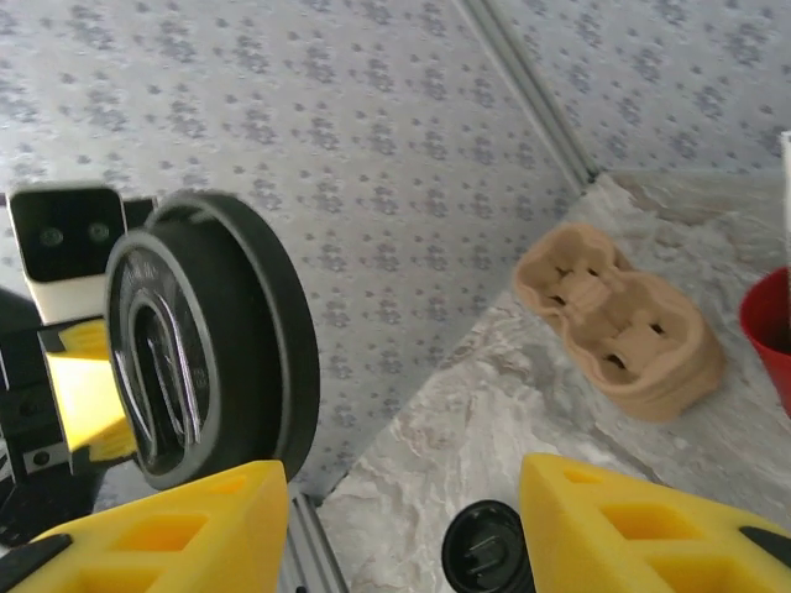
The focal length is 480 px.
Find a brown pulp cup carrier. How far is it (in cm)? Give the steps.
Position in the image: (621, 325)
Edges: (548, 232), (694, 402)
Size in the image = √((694 - 548)² + (402 - 232)²) = 224 px
Physical size ≈ 22.5 cm
Distance = focal length · physical size / size in the image = 480 · 22.5 / 224 = 48.2 cm
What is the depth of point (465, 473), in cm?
58.9
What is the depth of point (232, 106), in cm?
60.8
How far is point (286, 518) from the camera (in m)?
0.09
